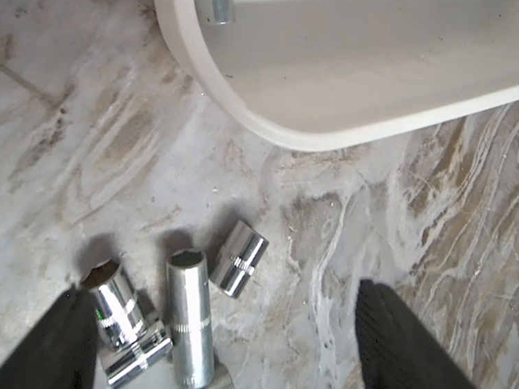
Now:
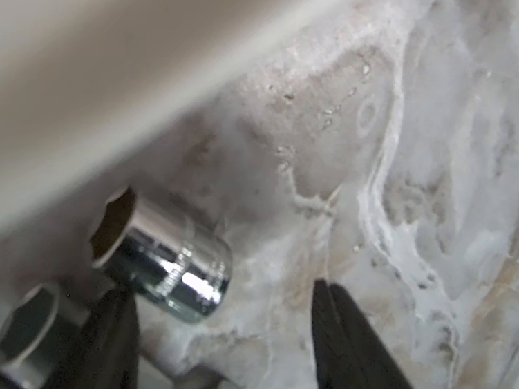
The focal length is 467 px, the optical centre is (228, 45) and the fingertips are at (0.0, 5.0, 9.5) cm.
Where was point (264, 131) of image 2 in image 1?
[288, 215]
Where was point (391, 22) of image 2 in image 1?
[346, 187]
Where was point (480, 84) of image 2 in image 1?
[371, 234]
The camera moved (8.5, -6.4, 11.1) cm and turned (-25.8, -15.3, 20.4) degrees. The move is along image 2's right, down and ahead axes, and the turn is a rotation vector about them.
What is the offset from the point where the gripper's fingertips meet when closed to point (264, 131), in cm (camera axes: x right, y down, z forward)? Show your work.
Match in image 1: (288, 215)
Lens distortion: small, but non-square pixels can throw off triangulation
Estimated depth ≈ 9.8 cm
Right of the camera = (x − centre x) × depth / focal length = (264 − 228) × 9.8 / 467 = 0.8 cm
Down from the camera = (y − centre y) × depth / focal length = (131 − 45) × 9.8 / 467 = 1.8 cm
Offset = (right, down, depth) − fingertips = (0.8, 1.8, 9.8) − (0.0, 5.0, 9.5) = (0.8, -3.2, 0.3) cm
Between the fingers? no
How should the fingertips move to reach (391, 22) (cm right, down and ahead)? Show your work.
Match in image 1: (346, 187)
Lens distortion: small, but non-square pixels can throw off triangulation
Estimated depth ≈ 9.7 cm
Right of the camera = (x − centre x) × depth / focal length = (391 − 228) × 9.7 / 467 = 3.4 cm
Down from the camera = (y − centre y) × depth / focal length = (22 − 45) × 9.7 / 467 = -0.5 cm
Offset = (right, down, depth) − fingertips = (3.4, -0.5, 9.7) − (0.0, 5.0, 9.5) = (3.4, -5.5, 0.2) cm
Between the fingers? no
